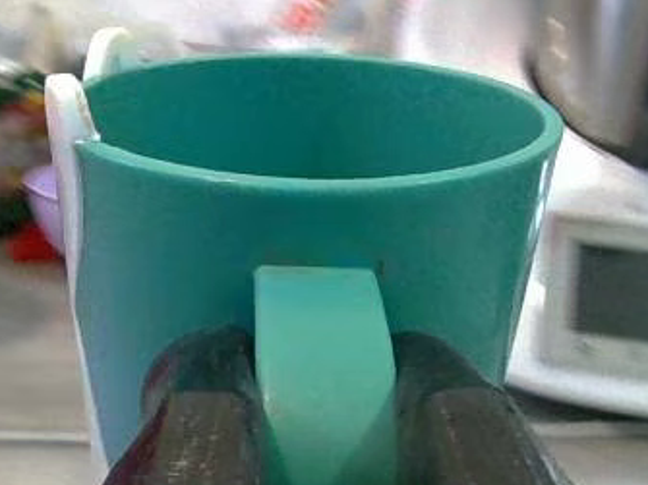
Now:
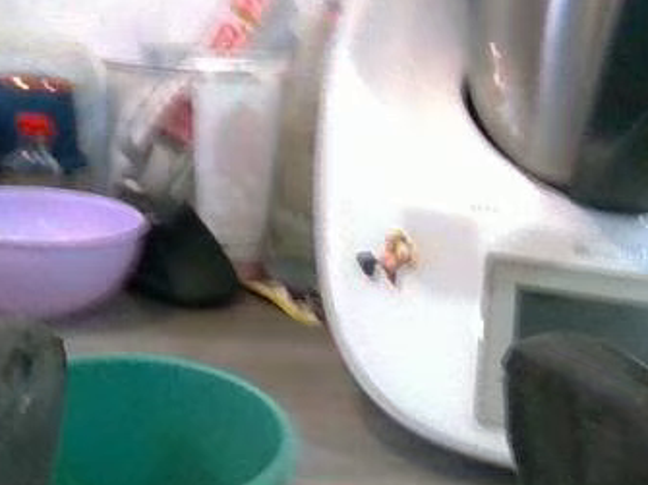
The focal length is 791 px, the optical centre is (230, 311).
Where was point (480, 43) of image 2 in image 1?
[542, 18]
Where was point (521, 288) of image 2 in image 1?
[582, 244]
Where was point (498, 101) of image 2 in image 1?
[558, 71]
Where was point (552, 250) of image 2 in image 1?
[610, 208]
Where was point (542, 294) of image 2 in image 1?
[601, 249]
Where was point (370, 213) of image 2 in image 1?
hidden
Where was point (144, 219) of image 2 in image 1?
hidden
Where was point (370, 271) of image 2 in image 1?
hidden
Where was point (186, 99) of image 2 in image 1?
hidden
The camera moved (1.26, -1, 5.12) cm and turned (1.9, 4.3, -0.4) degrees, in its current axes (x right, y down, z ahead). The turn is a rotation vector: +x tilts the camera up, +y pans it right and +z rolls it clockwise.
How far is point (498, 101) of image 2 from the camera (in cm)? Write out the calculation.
In image 1: (558, 71)
Lens distortion: small
Corrected for the turn = (558, 71) rotated by (-1.9, -4.3, 0.4) degrees = (489, 108)
Disparity in x = 489 - 498 = -9 px, too small to triangulate
Depth ≈ 41.7 cm
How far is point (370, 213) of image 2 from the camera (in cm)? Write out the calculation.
In image 1: hidden, so can't triangulate
Depth ≈ 39.6 cm
